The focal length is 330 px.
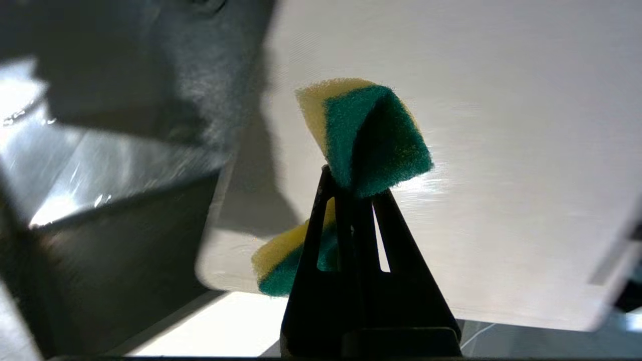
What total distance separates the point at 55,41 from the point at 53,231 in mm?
187

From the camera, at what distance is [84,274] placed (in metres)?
0.285

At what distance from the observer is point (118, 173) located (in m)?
0.379

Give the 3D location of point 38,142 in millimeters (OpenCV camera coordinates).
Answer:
(-279, -43, 326)

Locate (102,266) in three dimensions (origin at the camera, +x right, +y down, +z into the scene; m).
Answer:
(-0.196, 0.073, 0.295)

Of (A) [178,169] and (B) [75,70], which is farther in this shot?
(A) [178,169]

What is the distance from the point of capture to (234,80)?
1.506 feet

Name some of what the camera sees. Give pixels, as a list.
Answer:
- board (501,151)
- sponge (366,136)

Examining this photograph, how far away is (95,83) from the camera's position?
347mm

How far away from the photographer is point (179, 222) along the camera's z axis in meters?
0.355

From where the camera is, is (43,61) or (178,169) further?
(178,169)

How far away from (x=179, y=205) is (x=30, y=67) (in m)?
0.187

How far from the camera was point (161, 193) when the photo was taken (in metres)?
0.406

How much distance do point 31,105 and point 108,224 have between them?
13.3 cm

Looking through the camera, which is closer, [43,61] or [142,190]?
[43,61]

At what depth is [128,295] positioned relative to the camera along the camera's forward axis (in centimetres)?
26.8

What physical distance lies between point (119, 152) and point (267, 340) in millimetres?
266

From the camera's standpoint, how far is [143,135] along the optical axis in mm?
391
